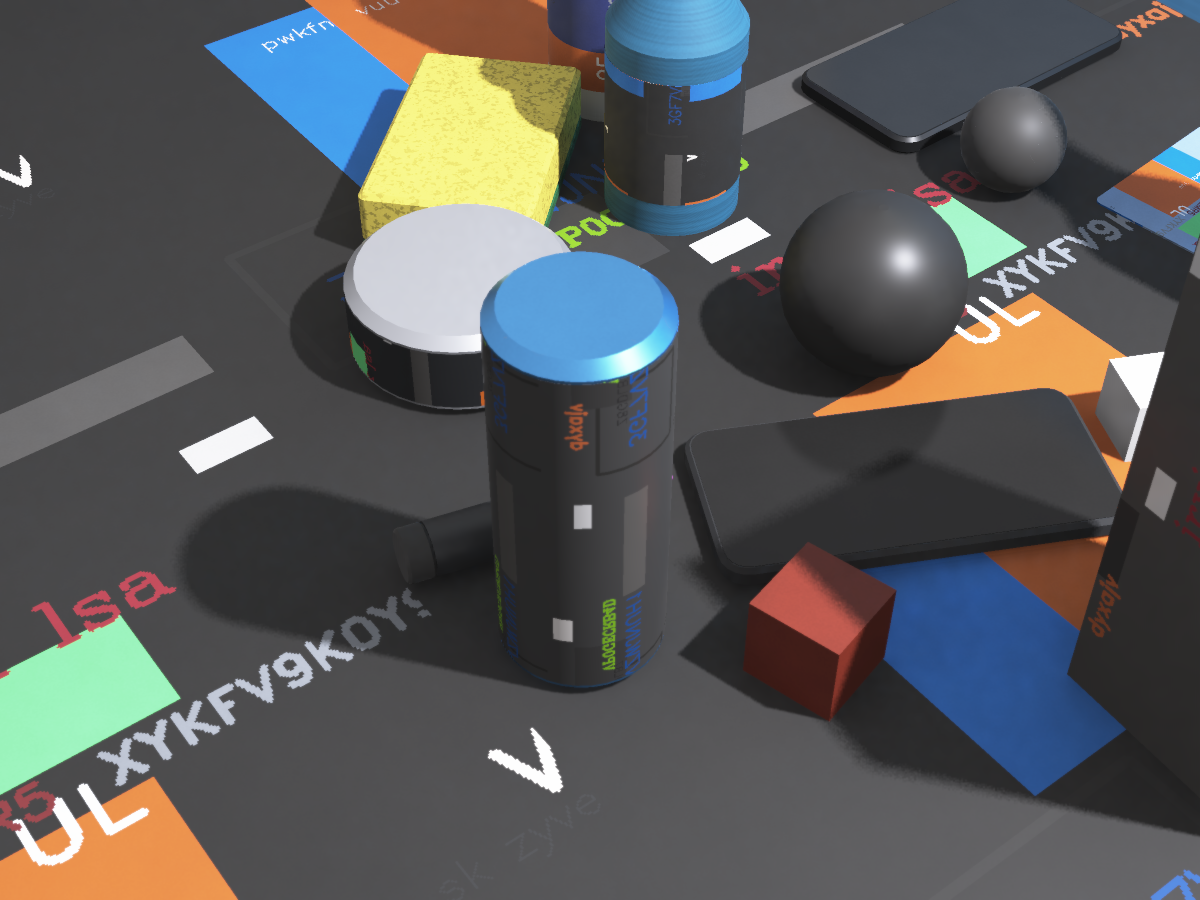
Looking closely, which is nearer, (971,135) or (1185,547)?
(1185,547)

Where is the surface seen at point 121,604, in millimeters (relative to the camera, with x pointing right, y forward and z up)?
(-154, 563, -50)

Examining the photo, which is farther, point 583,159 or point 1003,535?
point 583,159

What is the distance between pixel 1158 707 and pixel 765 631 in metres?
0.12

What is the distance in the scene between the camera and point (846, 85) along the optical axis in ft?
2.52

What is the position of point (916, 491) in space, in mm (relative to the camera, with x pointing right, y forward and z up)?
(107, 588, -14)

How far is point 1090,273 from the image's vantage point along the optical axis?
0.69 meters

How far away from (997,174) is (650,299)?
28.9 cm

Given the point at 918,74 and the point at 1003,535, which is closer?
the point at 1003,535

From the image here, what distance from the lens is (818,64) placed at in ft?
2.56

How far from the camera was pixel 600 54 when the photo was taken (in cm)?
73.7

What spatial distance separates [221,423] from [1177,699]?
1.100 ft

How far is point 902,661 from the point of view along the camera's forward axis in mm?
546

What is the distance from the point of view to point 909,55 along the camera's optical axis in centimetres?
78.4

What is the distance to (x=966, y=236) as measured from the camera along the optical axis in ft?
2.31

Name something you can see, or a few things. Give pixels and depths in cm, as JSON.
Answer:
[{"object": "can", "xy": [434, 297], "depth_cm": 61.9}, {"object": "cube", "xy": [818, 630], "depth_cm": 51.4}]

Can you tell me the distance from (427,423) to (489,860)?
0.18 meters

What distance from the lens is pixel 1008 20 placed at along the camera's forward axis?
2.644 feet
